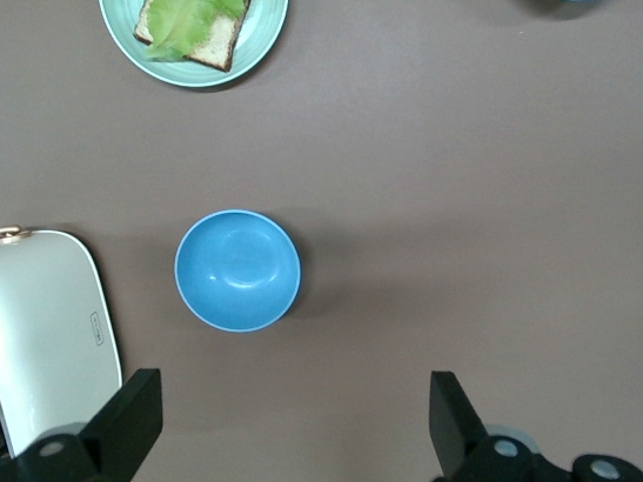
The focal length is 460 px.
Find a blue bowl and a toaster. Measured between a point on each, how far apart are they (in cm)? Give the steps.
Blue bowl: at (238, 270), depth ≈ 52.4 cm
Toaster: at (29, 333), depth ≈ 40.5 cm
Gap in the image plane ≈ 16.9 cm
Depth gap = 52.4 - 40.5 = 11.9 cm
Straight-line distance = √(gap in the image plane² + depth gap²) = √(16.9² + 11.9²) = 20.7 cm
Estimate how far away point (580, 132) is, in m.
0.505
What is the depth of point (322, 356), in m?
0.554
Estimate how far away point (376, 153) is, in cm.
51.4
